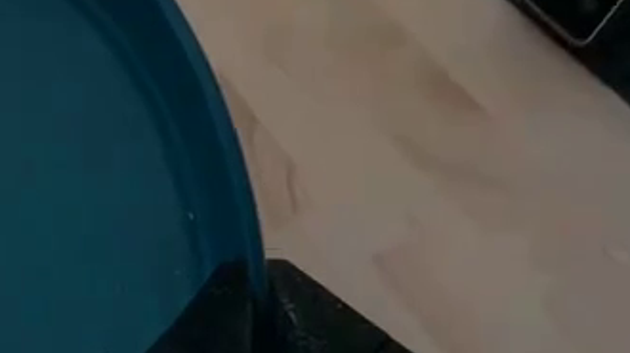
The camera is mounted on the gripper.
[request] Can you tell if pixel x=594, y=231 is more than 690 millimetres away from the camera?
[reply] nope
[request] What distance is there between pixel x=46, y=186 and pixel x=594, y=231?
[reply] about 254 millimetres
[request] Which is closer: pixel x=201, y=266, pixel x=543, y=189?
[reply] pixel x=201, y=266
